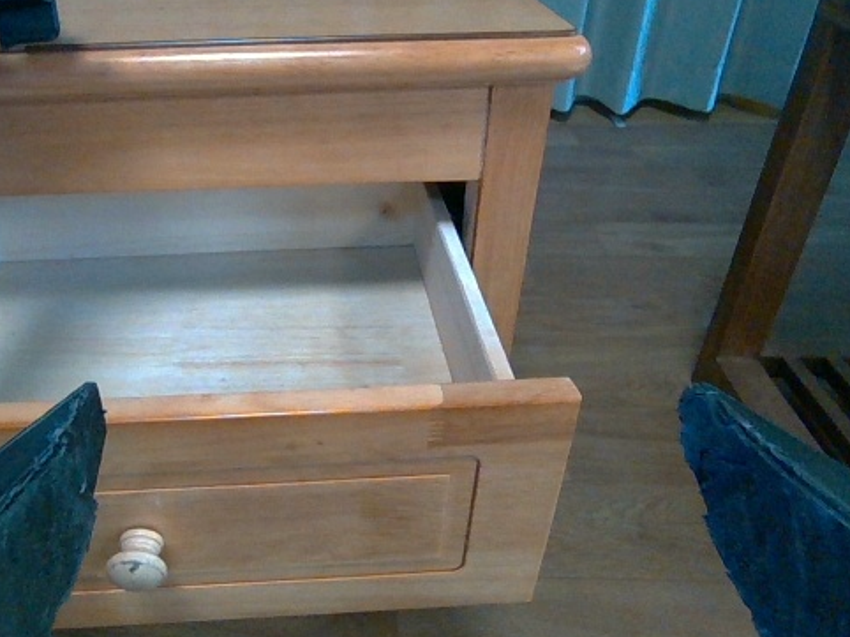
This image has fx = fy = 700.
How much should the hand move in the plane at right angles to the fingers to point right at the drawer near [328, 438], in inches? -> 0.3 inches to the left; 5.5 inches down
Approach-axis distance from fingertips to the drawer near [328, 438], please. Use inches. -> About 5.0 inches
